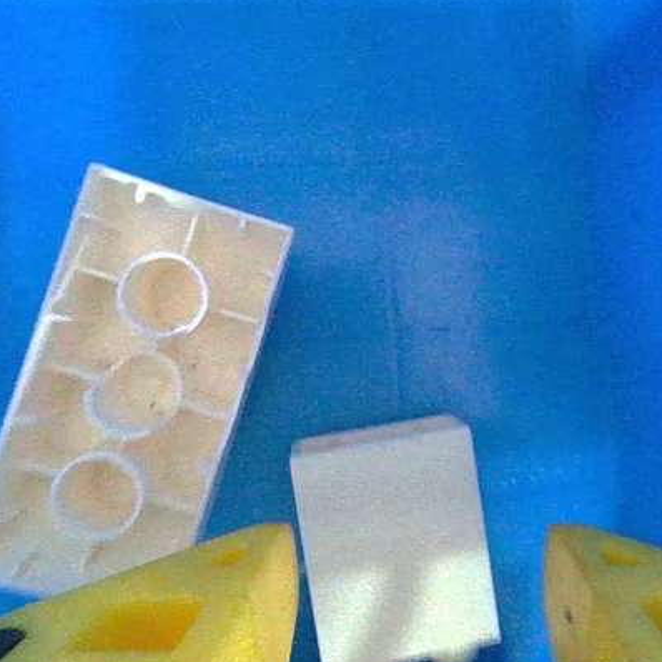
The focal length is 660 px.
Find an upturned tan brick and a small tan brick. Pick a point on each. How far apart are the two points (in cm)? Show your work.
Upturned tan brick: at (127, 401), depth ~ 10.1 cm
Small tan brick: at (393, 551), depth ~ 11.1 cm
Gap in the image plane ~ 4.9 cm
Depth gap = 11.1 - 10.1 = 1.0 cm
Straight-line distance = sqrt(gap in the image plane**2 + depth gap**2) = sqrt(4.9**2 + 1.0**2) = 5.0 cm
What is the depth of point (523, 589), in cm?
13.3
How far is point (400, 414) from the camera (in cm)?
12.9
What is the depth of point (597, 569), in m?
0.074
